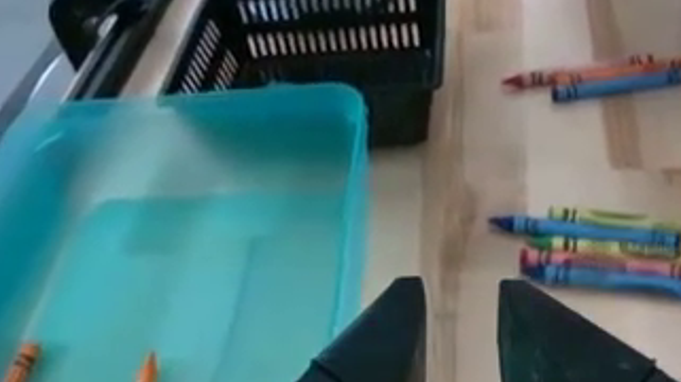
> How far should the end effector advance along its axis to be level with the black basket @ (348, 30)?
14.2 in
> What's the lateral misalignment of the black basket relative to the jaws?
left: 1.8 in
